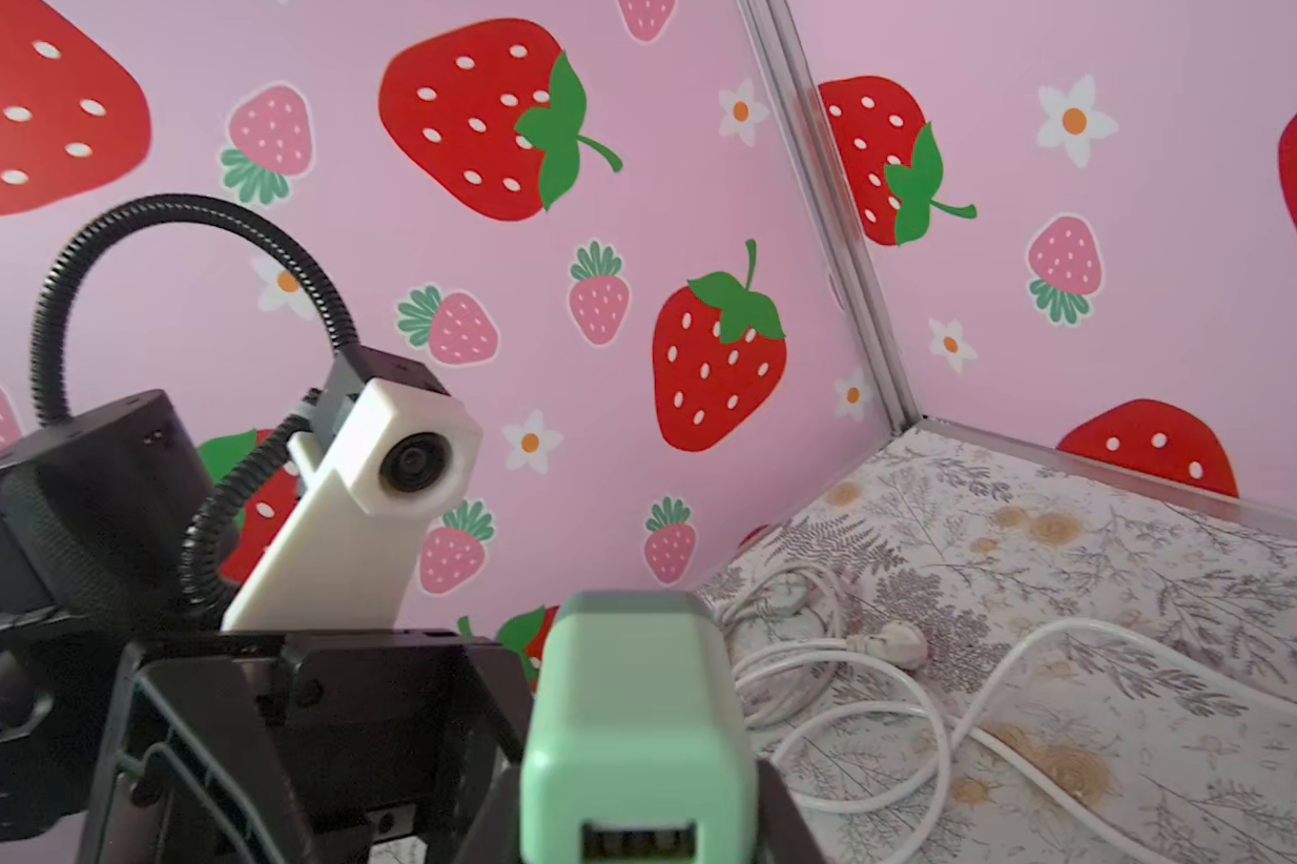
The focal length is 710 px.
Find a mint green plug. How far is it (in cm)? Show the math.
Position in the image: (641, 765)
Opposite edges: (520, 822), (756, 822)
Span in pixels = 756 − 520 = 236 px
True span ≈ 2.6 cm
Distance = focal length × true span ÷ span in pixels = 710 × 2.6 ÷ 236 = 7.8 cm
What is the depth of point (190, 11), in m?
0.56
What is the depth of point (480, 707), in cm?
18.4
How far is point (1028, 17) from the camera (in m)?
0.52
